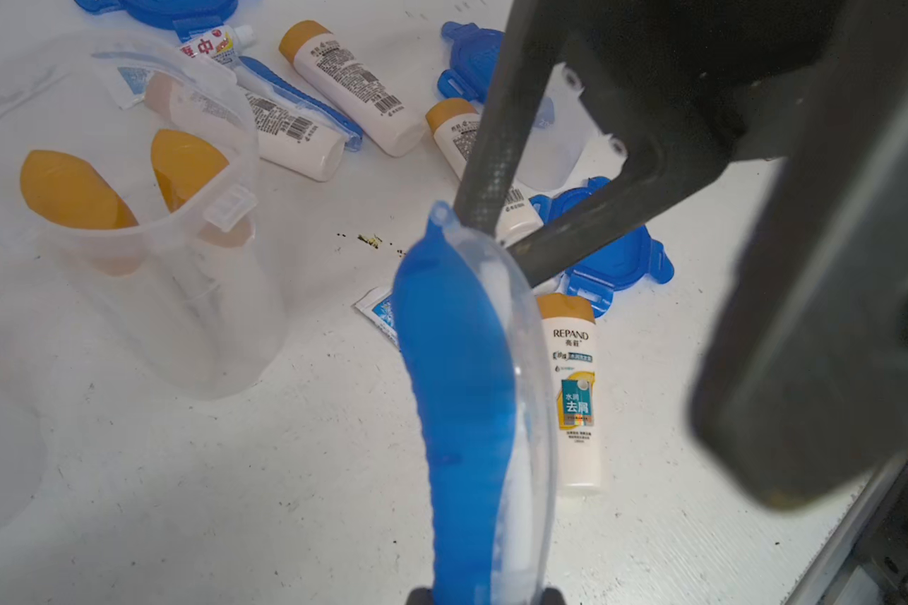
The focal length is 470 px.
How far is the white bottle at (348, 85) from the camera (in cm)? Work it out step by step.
Real size ~ 12.8 cm
Opposite edges: (289, 28), (413, 147)
Apparent size = sqrt((413 - 289)**2 + (147 - 28)**2) = 172 px
Distance from the camera = focal length * real size / apparent size = 470 * 12.8 / 172 = 35.0 cm
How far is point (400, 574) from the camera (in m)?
0.241
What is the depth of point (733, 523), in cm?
29.7
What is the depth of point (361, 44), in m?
0.400
